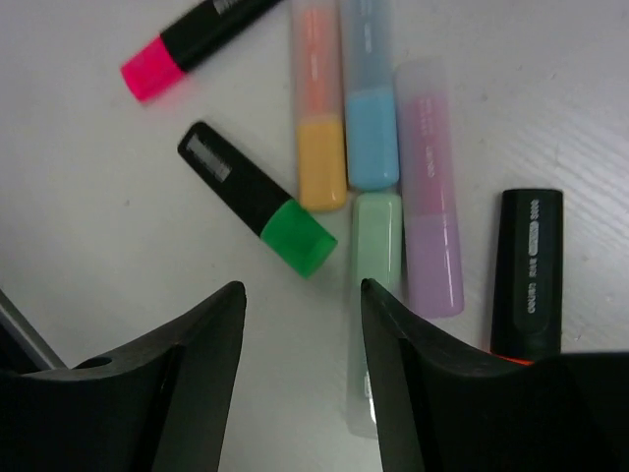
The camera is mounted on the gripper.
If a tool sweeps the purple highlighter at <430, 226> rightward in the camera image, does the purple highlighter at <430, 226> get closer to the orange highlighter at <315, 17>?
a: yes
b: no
b
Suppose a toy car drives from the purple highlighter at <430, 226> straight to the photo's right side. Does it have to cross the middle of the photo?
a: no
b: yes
a
